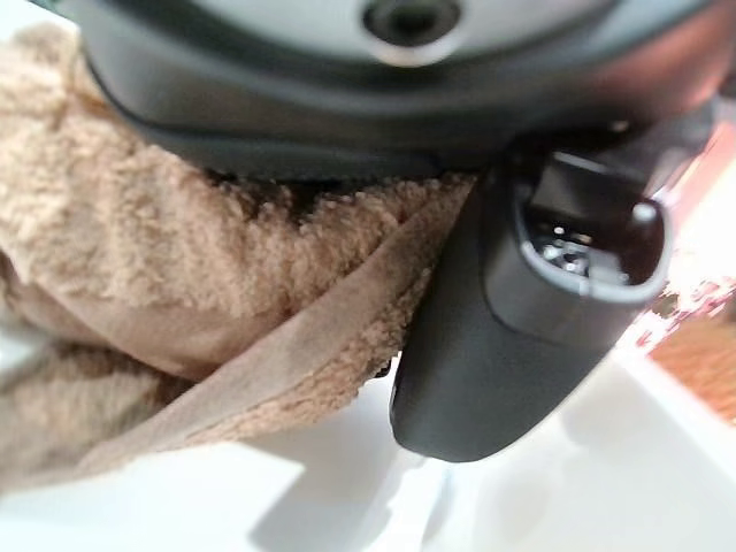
Query: Range to the spot at column 90, row 250? [inches]
Result: 3 inches
Query: How far does the camera sit from the spot at column 5, row 418? [inches]
Result: 3 inches
Query: Depth to the spot at column 53, row 493, please. [inches]
Result: 4 inches
